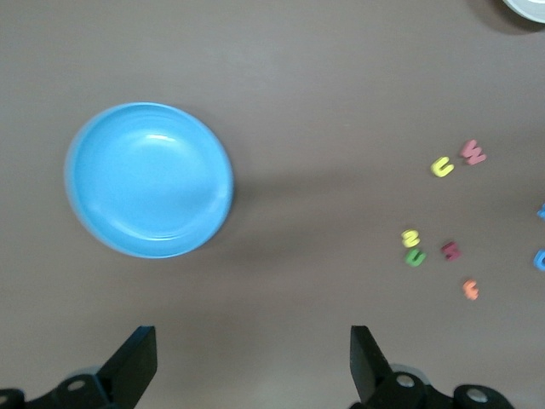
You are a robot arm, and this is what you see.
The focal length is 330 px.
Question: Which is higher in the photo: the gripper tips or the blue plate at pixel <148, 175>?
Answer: The blue plate at pixel <148, 175>

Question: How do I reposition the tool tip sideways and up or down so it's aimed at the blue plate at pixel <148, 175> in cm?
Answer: 15.4cm left, 8.2cm up

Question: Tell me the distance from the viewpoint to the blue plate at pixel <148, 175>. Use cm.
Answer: Around 42.6cm

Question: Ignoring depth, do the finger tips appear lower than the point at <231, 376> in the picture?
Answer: No

